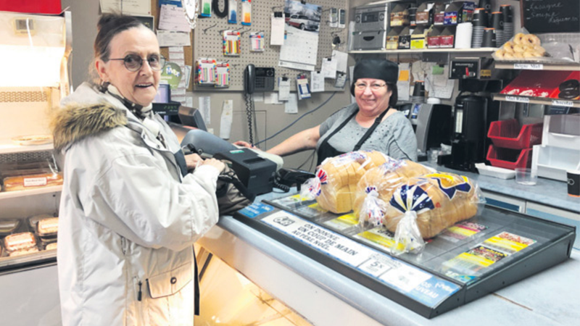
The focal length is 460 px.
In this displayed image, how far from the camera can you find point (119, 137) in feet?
4.52

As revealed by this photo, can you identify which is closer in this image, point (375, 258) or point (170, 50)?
point (375, 258)

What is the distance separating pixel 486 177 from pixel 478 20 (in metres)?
1.20

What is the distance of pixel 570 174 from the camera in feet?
8.49

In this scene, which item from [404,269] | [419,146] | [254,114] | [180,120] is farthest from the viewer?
[254,114]

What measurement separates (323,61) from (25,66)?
2777 millimetres

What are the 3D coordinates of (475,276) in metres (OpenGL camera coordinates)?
(0.45, -0.28, -1.11)

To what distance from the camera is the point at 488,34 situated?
3.34 metres

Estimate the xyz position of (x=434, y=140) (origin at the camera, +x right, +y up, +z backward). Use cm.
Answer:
(113, 18, -357)

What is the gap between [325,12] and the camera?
459 cm

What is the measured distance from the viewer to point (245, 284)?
6.13 ft

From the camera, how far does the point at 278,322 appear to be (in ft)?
5.55

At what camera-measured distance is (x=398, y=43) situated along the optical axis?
4.18 meters

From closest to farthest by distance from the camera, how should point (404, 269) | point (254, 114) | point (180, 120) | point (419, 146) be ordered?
point (404, 269)
point (180, 120)
point (419, 146)
point (254, 114)

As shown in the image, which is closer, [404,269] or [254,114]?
[404,269]

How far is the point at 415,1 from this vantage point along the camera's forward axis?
13.5 ft

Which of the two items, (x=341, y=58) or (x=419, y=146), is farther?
(x=341, y=58)

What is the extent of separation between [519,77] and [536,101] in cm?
29

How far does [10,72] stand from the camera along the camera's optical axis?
2607 mm

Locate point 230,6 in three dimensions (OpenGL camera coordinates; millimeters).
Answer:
(-505, 1343, -3896)

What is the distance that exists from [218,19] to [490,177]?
2498 millimetres

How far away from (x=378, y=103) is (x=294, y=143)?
0.65 m

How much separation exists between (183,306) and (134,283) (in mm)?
267
